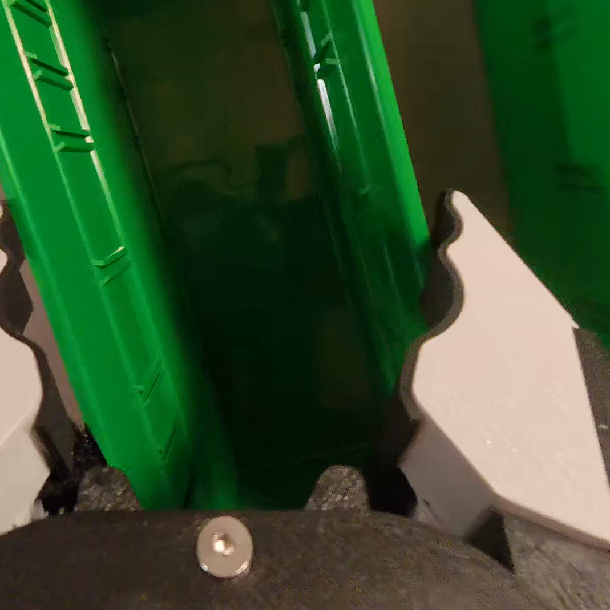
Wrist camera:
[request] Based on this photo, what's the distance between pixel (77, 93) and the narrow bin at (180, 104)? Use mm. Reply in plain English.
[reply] They're about 59 millimetres apart.
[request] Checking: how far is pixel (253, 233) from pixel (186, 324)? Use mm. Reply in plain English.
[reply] Around 55 millimetres.
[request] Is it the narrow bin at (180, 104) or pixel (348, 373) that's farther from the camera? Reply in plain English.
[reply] My answer is pixel (348, 373).
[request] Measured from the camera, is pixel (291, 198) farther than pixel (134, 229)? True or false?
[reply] true
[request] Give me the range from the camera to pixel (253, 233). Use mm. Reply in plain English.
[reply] Roughly 219 millimetres.
